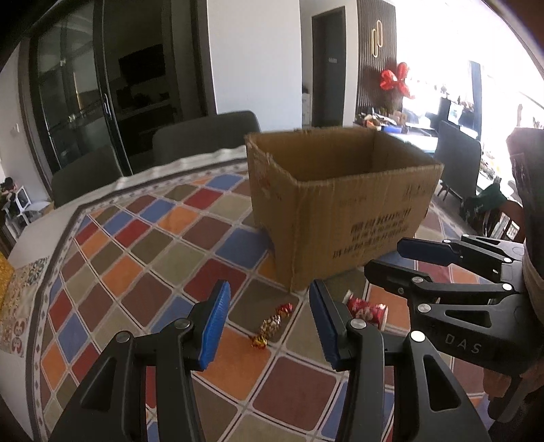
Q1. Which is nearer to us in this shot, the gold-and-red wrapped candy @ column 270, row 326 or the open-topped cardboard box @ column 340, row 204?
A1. the open-topped cardboard box

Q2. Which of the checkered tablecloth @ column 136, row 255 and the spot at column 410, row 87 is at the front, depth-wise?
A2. the checkered tablecloth @ column 136, row 255

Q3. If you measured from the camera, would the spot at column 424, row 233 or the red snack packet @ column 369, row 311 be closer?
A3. the red snack packet @ column 369, row 311

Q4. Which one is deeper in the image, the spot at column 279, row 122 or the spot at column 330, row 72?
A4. the spot at column 330, row 72

